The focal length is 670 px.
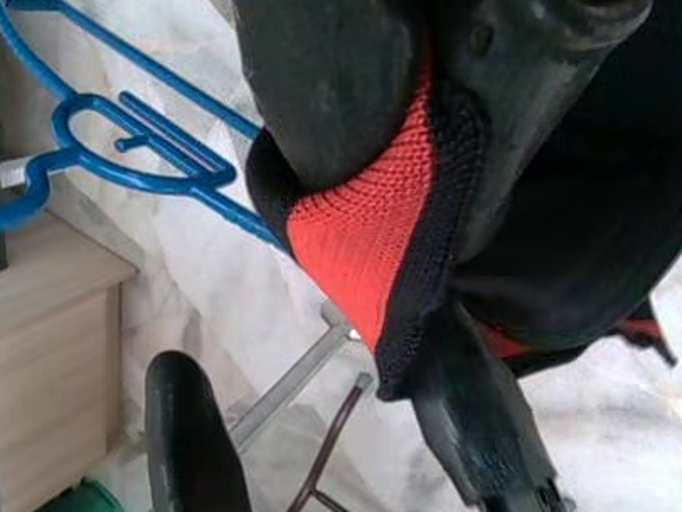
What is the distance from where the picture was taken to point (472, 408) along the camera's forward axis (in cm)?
13.3

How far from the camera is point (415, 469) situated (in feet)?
3.83

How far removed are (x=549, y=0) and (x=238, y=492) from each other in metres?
0.15

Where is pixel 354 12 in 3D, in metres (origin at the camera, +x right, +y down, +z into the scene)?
(0.002, -0.029, 0.083)

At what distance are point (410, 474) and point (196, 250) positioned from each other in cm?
56.3

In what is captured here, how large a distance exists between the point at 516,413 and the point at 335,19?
0.291ft

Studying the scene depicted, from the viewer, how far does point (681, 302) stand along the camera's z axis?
857mm

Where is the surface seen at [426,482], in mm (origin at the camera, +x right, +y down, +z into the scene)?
(152, 398, 1165)

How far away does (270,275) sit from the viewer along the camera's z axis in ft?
3.89

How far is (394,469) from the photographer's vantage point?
3.914 ft

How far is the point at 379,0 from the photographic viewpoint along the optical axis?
8.2cm

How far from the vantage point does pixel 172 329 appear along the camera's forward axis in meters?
1.37

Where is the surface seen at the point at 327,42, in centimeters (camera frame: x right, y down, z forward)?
(-0.2, -2.6, 8.5)

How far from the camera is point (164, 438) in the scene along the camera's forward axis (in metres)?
0.17

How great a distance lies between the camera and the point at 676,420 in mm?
913
